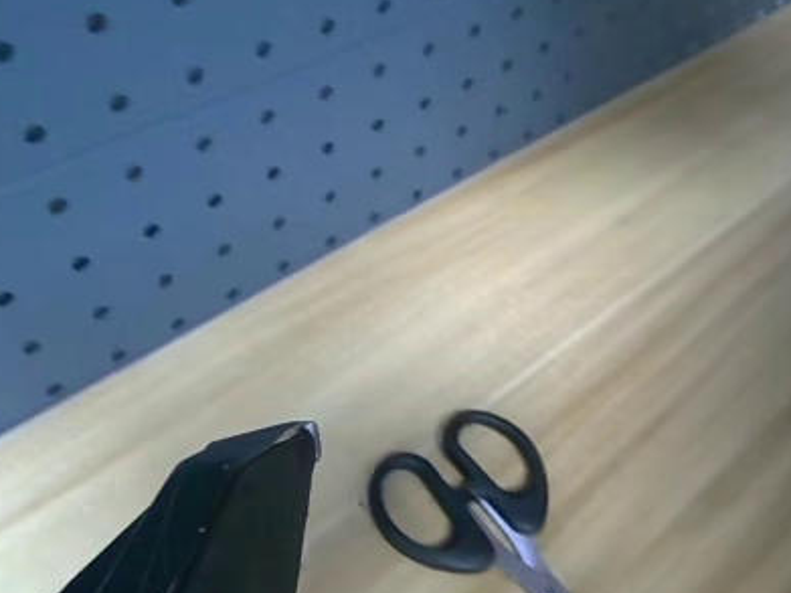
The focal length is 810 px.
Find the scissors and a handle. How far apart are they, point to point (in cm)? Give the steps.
Scissors: pixel (496, 519), depth ≈ 28.6 cm
Handle: pixel (466, 553), depth ≈ 27.2 cm
Offset in the image plane ≈ 1.4 cm
Depth offset = 28.6 − 27.2 = 1.4 cm
Total distance = √(offset in the image plane² + depth offset²) = √(1.4² + 1.4²) = 2.0 cm
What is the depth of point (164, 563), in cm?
6.9
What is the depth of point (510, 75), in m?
0.35
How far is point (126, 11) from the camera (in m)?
0.21
